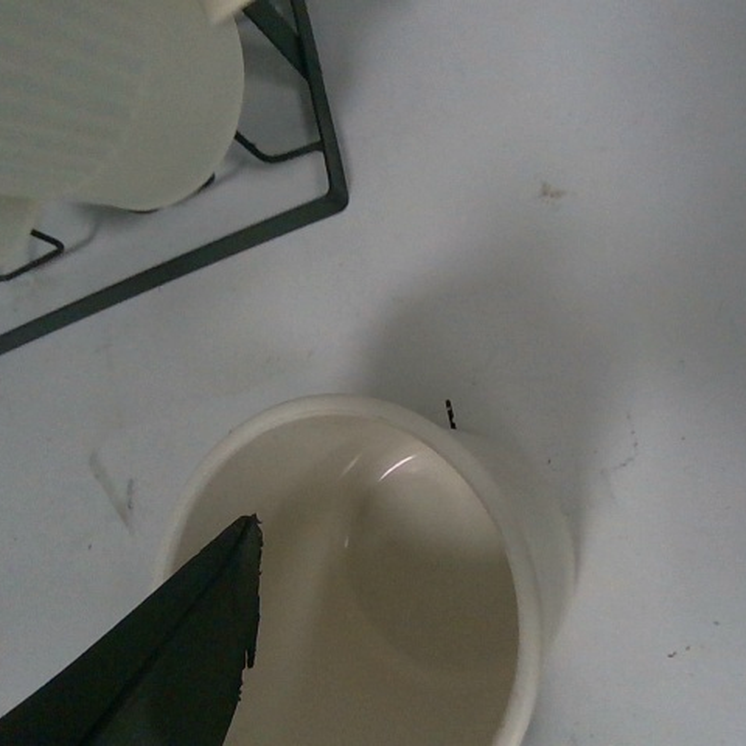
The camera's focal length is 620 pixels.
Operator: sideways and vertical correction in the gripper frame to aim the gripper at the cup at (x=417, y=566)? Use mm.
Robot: 15 mm to the left, 97 mm down
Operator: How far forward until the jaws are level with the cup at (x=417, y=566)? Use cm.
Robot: approx. 8.1 cm
